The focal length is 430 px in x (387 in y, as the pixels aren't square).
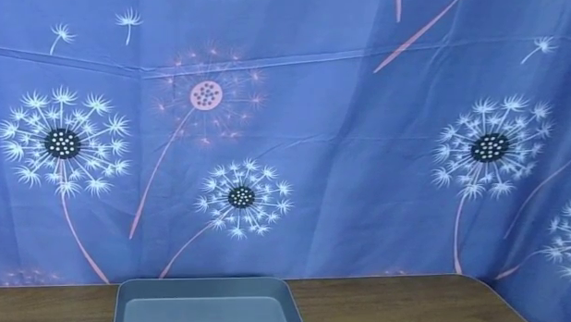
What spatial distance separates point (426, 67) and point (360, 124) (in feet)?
0.360

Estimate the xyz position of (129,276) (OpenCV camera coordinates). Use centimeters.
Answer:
(-26.0, 21.5, 67.5)

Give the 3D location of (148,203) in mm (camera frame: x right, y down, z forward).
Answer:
(-206, 69, 626)

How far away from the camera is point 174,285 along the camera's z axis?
0.681 m

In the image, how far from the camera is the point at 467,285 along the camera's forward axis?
834 mm

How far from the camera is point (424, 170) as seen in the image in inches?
29.47

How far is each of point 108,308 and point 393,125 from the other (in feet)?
1.732

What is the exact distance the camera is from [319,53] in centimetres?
59.4

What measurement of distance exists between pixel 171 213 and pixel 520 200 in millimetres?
575

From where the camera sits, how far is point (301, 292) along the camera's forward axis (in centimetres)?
74.4

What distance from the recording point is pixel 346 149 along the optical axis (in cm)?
67.7

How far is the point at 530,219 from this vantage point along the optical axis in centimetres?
85.0

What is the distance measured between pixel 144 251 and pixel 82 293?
13.1cm

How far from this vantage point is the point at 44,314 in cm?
58.0

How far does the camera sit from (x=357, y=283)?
789mm

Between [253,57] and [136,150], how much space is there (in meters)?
0.207

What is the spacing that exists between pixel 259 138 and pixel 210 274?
0.938 ft

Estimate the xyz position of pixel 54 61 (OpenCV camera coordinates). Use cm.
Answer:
(-28.5, -14.1, 50.5)
